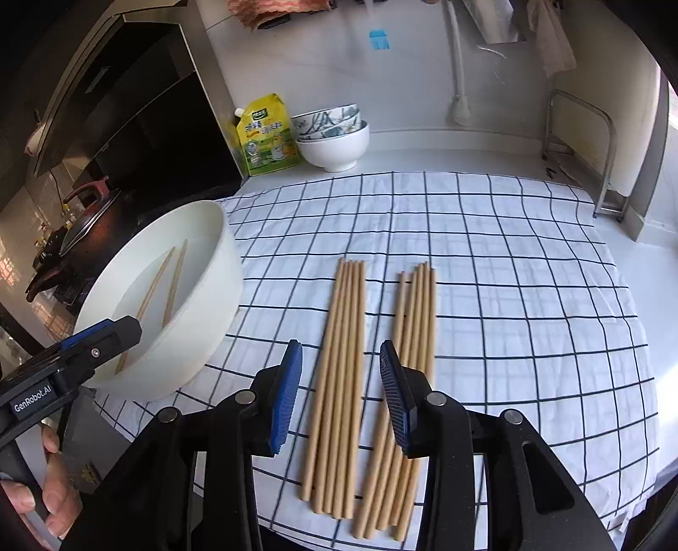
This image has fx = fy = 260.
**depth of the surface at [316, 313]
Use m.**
0.250 metres.

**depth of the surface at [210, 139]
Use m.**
0.442 metres.

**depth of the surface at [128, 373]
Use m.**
0.153 metres.

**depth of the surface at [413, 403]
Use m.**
0.075 metres.

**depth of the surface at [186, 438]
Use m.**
0.061 metres.

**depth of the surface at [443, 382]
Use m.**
0.182 metres.

